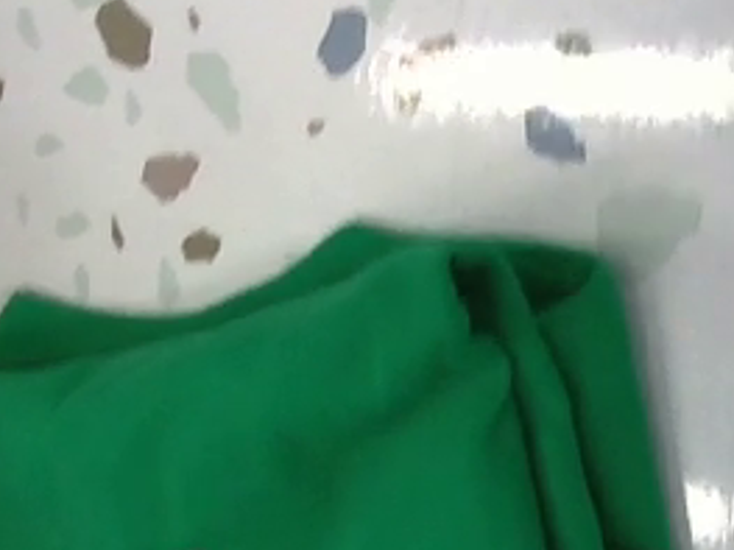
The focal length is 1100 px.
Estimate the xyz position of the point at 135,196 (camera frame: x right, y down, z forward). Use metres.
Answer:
(-0.061, -0.020, 0.300)

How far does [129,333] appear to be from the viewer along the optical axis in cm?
30.7

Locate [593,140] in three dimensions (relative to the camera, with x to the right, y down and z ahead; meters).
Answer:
(0.045, -0.026, 0.221)

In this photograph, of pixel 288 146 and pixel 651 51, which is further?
pixel 288 146

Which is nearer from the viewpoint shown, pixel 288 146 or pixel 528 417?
pixel 528 417

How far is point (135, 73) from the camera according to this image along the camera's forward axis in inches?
11.54

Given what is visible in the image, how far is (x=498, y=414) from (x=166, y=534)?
0.341 feet

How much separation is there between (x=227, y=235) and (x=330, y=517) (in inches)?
3.10

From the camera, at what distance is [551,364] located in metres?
0.22

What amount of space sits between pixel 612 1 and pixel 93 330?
6.78 inches

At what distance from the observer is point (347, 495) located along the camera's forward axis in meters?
0.24

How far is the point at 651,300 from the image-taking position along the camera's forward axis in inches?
8.59

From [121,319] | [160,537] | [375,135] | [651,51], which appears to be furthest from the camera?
[121,319]

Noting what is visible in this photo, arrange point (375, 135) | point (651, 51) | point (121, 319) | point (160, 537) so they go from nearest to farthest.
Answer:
1. point (651, 51)
2. point (375, 135)
3. point (160, 537)
4. point (121, 319)

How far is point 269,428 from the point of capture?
0.25m

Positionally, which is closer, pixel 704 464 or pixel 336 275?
pixel 704 464

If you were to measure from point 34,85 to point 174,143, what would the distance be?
0.177 feet

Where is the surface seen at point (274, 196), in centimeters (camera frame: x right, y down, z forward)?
(-2.2, -1.8, 27.2)

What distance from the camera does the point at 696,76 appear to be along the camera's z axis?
208 millimetres

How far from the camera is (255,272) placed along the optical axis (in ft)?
0.92

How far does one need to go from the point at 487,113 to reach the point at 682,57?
0.04 metres

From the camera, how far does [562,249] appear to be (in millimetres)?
225

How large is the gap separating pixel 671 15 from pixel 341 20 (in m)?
0.08
